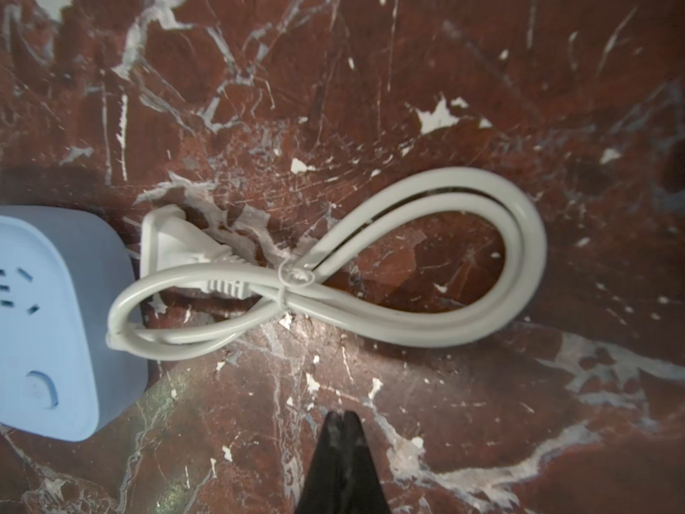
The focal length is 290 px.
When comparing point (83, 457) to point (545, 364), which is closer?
point (545, 364)

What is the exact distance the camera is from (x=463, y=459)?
12.2cm

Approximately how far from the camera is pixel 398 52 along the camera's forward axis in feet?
0.306

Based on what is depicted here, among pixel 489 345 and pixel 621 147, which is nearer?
pixel 621 147

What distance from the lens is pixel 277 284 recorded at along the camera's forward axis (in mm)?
105

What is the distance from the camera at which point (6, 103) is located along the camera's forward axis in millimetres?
131

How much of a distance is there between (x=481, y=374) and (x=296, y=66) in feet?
0.411

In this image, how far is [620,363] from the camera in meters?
0.101

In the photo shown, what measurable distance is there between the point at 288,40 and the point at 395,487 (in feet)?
0.578

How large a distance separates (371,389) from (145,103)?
145mm

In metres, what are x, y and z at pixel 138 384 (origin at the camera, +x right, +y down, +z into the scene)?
(-0.104, 0.061, 0.146)

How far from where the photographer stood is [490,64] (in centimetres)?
8.9

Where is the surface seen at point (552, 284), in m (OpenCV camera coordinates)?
(0.071, 0.009, 0.099)

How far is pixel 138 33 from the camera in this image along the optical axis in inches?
4.35

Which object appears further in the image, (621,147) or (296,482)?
(296,482)

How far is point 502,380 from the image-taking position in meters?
0.111

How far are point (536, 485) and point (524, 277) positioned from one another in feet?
0.278

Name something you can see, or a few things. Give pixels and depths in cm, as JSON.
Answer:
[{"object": "light-blue square power strip", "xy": [13, 320], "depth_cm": 12.4}]
